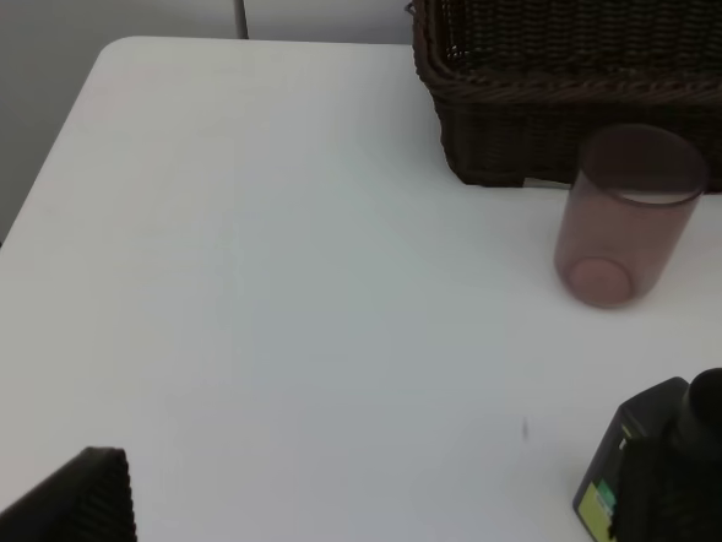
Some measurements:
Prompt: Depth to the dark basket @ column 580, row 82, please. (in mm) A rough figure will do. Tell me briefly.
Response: Roughly 453 mm from the viewpoint.

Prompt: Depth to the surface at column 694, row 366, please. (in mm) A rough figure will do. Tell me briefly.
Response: Roughly 432 mm from the viewpoint.

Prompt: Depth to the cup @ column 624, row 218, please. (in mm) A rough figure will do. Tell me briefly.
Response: Roughly 396 mm from the viewpoint.

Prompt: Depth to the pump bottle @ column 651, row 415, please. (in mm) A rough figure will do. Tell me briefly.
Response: Roughly 299 mm from the viewpoint.

